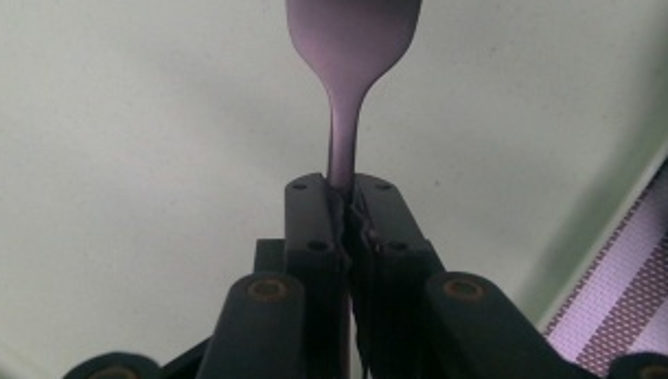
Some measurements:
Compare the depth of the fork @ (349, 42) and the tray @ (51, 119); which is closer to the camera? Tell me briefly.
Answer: the fork
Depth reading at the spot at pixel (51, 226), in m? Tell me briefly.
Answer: It's about 0.180 m away.
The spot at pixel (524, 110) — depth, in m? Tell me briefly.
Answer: It's about 0.156 m away.
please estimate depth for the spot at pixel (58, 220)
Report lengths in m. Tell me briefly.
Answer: About 0.180 m from the camera.
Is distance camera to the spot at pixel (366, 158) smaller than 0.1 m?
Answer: No.
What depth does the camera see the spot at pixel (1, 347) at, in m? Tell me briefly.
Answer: About 0.188 m from the camera.
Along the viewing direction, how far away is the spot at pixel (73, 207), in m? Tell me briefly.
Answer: Somewhere near 0.178 m.
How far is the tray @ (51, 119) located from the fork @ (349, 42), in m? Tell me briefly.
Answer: I get 0.138 m.
